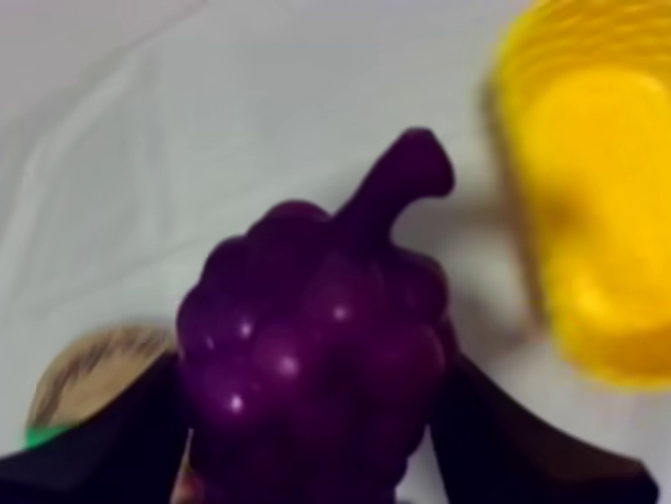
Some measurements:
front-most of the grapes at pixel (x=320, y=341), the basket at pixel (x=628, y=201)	The grapes.
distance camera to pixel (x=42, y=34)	379 mm.
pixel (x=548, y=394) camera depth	323 mm.
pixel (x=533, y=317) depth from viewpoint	332 mm.
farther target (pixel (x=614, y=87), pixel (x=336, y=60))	Pixel (x=336, y=60).
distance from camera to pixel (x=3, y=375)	437 mm.
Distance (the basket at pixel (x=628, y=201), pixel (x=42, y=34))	493 mm.
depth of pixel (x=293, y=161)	385 mm.
